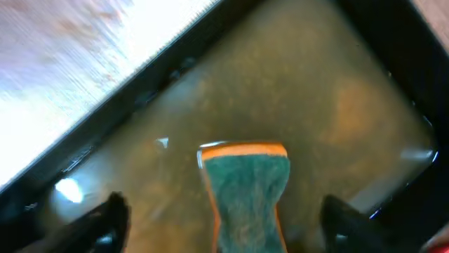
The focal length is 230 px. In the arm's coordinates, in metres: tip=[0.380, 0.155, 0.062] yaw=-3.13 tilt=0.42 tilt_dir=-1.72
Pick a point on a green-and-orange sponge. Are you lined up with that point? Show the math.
Green-and-orange sponge: pixel (245, 190)
Where the gripper would land: (218, 183)
Offset right in the image ≈ 0.016 m
Offset up in the image ≈ -0.004 m
Image right, in the arm's axes = (cos(yaw), sin(yaw)) = (cos(-3.13), sin(-3.13)) = (-1.000, -0.012)
Image up, in the arm's axes = (-sin(yaw), cos(yaw)) = (0.012, -1.000)
Move = offset right × image right + offset up × image up = 0.016 × (-1.000, -0.012) + (-0.004) × (0.012, -1.000) = (-0.016, 0.004) m
Goal = tip + move = (0.380, 0.155) + (-0.016, 0.004) = (0.364, 0.159) m
Distance to move = √((-0.016)² + 0.004²) = 0.016 m
Lined up (within 0.02 m)? 0.016 < 0.02, so yes
